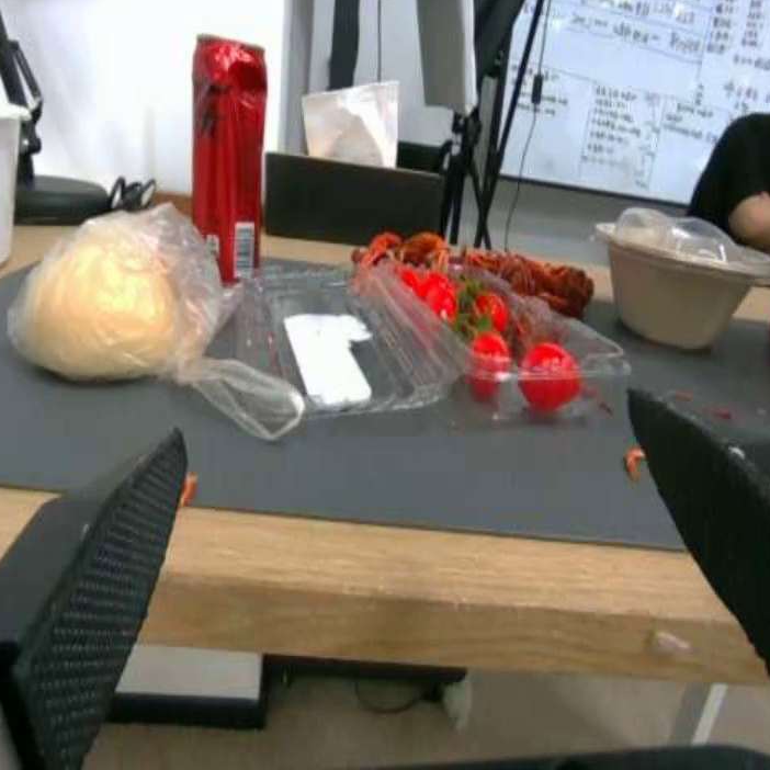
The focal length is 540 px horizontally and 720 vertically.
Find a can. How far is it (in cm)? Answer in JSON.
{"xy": [228, 157], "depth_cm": 41.0}
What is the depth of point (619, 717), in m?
1.20
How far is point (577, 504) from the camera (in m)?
0.23
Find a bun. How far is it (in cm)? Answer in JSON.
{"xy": [109, 310], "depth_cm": 25.6}
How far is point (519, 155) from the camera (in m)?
2.46
